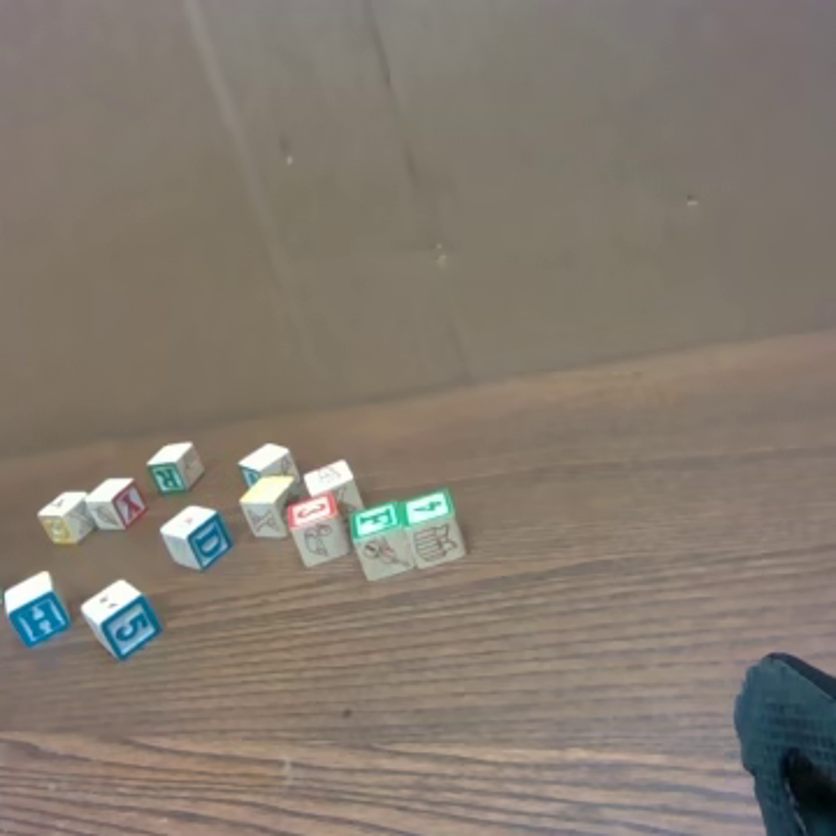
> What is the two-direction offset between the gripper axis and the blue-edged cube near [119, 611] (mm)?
It's 157 mm left and 217 mm down.
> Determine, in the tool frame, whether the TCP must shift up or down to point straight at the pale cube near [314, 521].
In the end effector's frame, the vertical direction toward the pale cube near [314, 521] is down.
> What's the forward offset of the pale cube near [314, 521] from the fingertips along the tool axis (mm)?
322 mm.
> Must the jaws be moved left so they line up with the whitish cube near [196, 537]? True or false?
True.
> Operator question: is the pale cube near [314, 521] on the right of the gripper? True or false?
False.
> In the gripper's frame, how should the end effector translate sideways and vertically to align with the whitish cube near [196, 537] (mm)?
It's 128 mm left and 213 mm down in the gripper's frame.
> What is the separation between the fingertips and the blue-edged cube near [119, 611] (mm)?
That's about 387 mm.
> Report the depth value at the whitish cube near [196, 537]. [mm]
Roughly 504 mm from the viewpoint.
